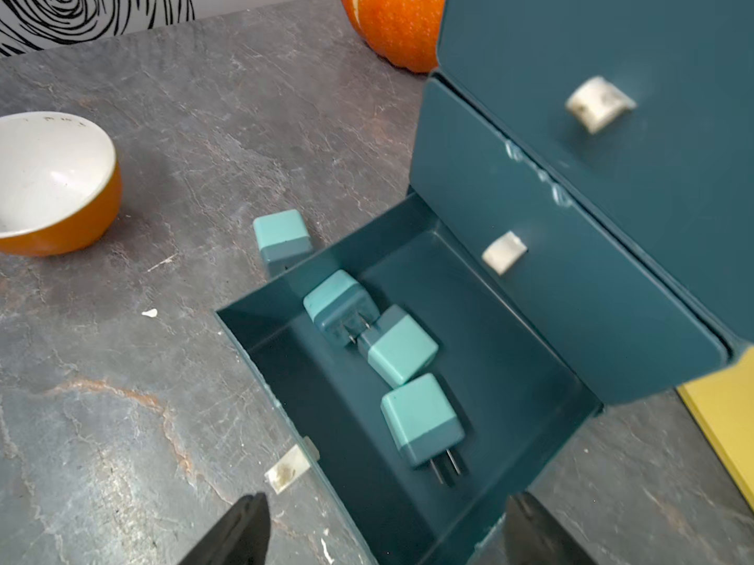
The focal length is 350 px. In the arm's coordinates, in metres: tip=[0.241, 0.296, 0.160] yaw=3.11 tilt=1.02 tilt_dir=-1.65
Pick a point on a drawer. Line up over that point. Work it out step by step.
Drawer: pixel (618, 326)
Where the gripper would land: (370, 528)
Offset right in the image ≈ 0.108 m
Offset up in the image ≈ 0.072 m
Image right, in the arm's axes = (cos(yaw), sin(yaw)) = (cos(3.11), sin(3.11)) = (-1.000, 0.032)
Image up, in the arm's axes = (-sin(yaw), cos(yaw)) = (-0.032, -1.000)
Move = offset right × image right + offset up × image up = 0.108 × (-1.000, 0.032) + 0.072 × (-0.032, -1.000) = (-0.110, -0.069) m
Goal = tip + move = (0.241, 0.296) + (-0.110, -0.069) = (0.131, 0.227) m
Length of the move = √((-0.110)² + (-0.069)²) = 0.130 m
Lined up to begin with (within 0.02 m)? 0.130 ≥ 0.02, so no
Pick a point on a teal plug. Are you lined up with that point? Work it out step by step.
Teal plug: pixel (398, 348)
Where the gripper would land: (370, 528)
Offset right in the image ≈ 0.016 m
Offset up in the image ≈ 0.101 m
Image right, in the arm's axes = (cos(yaw), sin(yaw)) = (cos(3.11), sin(3.11)) = (-1.000, 0.032)
Image up, in the arm's axes = (-sin(yaw), cos(yaw)) = (-0.032, -1.000)
Move = offset right × image right + offset up × image up = 0.016 × (-1.000, 0.032) + 0.101 × (-0.032, -1.000) = (-0.019, -0.100) m
Goal = tip + move = (0.241, 0.296) + (-0.019, -0.100) = (0.222, 0.196) m
Length of the move = √((-0.019)² + (-0.100)²) = 0.102 m
Lined up (within 0.02 m)? 0.102 ≥ 0.02, so no
